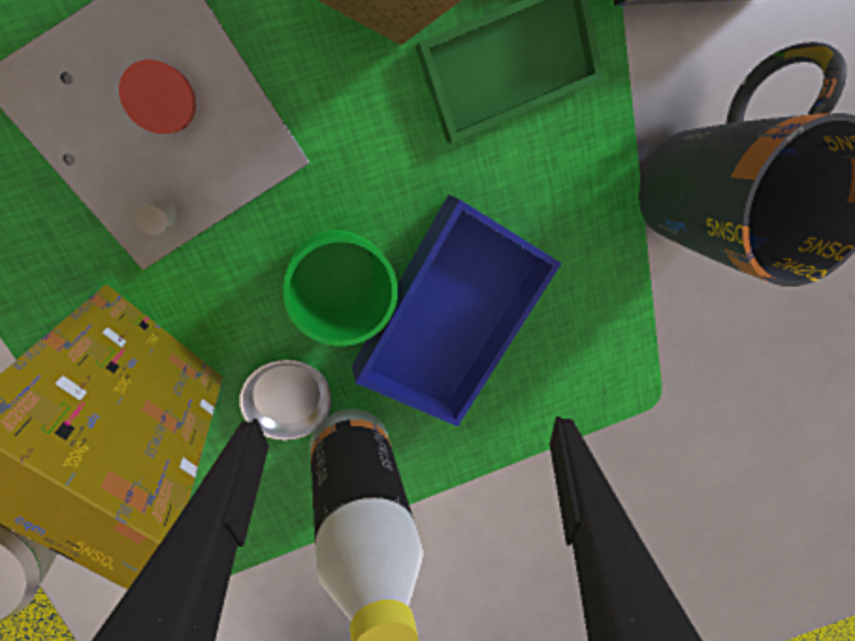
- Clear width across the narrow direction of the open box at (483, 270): 7.3 cm
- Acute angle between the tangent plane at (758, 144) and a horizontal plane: 88°
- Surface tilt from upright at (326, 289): 90°
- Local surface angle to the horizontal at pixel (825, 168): 87°
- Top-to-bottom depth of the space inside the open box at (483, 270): 2.3 cm
